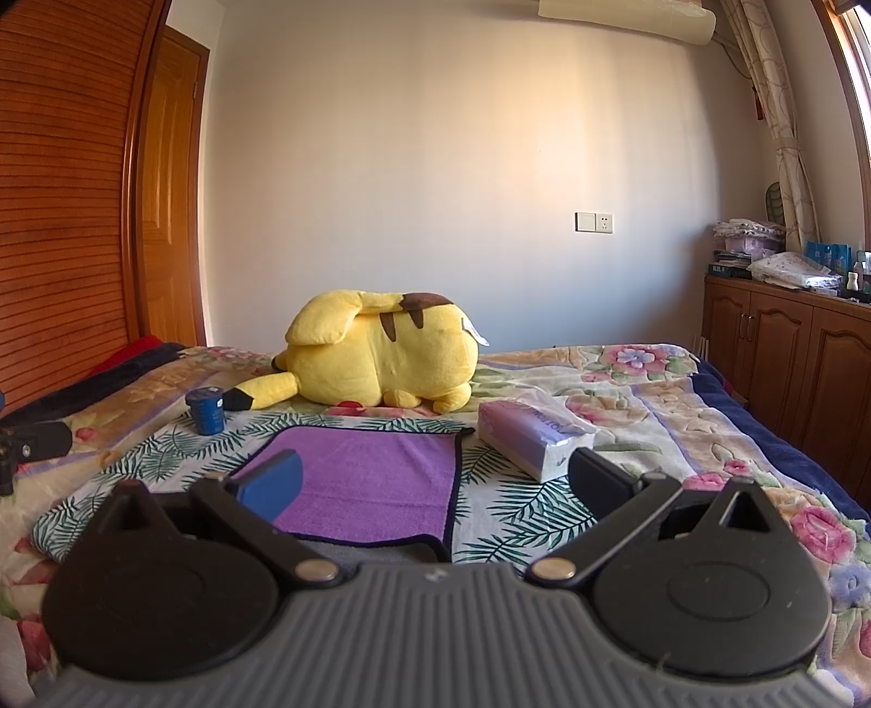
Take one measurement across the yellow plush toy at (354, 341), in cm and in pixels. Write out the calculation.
Physical span ≈ 20.8 cm
Edge pixels: (354, 401), (355, 291)
Span in pixels = sqrt((355 - 354)^2 + (401 - 291)^2) = 110 px
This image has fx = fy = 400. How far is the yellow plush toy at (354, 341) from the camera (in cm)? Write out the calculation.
Depth = focal length * physical span / span in pixels = 400 * 20.8 / 110 = 75.6 cm
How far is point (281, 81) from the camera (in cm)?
150.0
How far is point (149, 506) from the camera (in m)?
0.065
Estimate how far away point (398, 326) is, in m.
0.742
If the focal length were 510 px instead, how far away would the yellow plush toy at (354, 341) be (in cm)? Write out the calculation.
Depth = focal length * physical span / span in pixels = 510 * 20.8 / 110 = 96.4 cm
